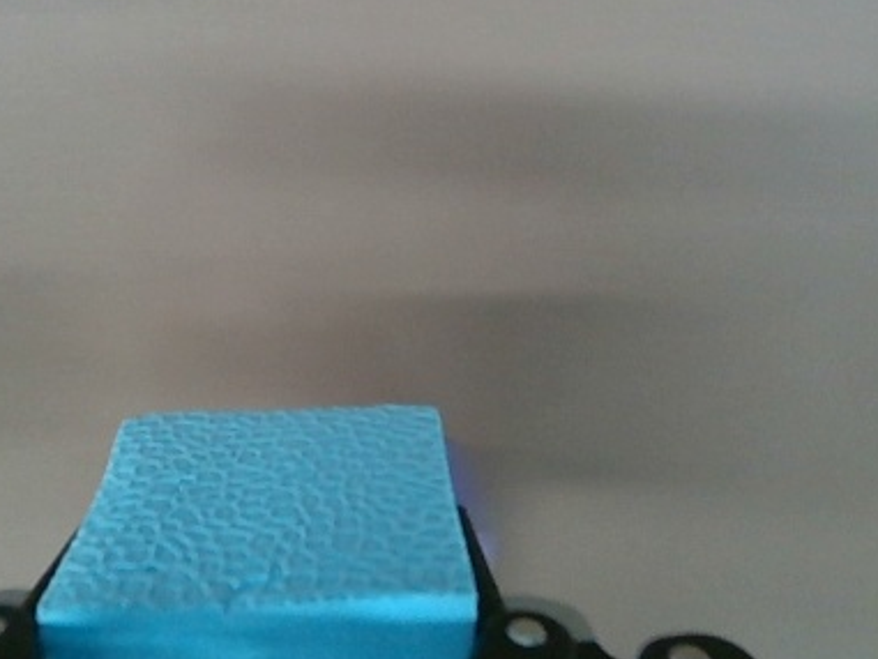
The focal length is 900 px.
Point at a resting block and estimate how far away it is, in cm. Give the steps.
Pixel: (259, 607)
Edge pixels: (47, 589), (475, 589)
Size in the image = 475 − 47 = 428 px
True size ≈ 6.0 cm
Distance = focal length × true size / size in the image = 900 × 6.0 / 428 = 12.6 cm
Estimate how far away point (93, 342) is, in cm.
33.2
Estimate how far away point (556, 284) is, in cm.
33.1
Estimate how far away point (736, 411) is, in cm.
34.9
